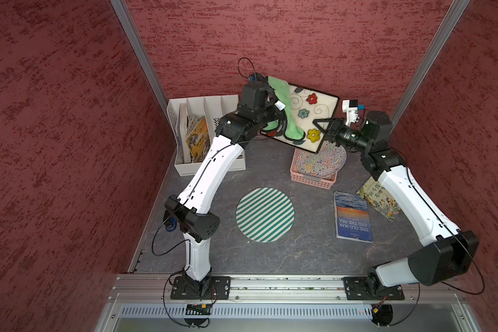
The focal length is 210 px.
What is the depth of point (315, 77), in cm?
97.2
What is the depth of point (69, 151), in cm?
58.8
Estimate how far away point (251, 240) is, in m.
0.860
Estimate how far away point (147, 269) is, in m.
0.795
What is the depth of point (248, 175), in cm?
107.4
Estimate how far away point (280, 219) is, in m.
0.915
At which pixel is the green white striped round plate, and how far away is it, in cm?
(264, 215), 92.9 cm
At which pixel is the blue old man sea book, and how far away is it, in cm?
(352, 210), 93.6 cm
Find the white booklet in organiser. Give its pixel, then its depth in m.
(182, 123), 0.948 m
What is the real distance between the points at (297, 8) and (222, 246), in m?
0.940
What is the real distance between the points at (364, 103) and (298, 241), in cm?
76.0
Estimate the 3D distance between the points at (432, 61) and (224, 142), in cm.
95.2
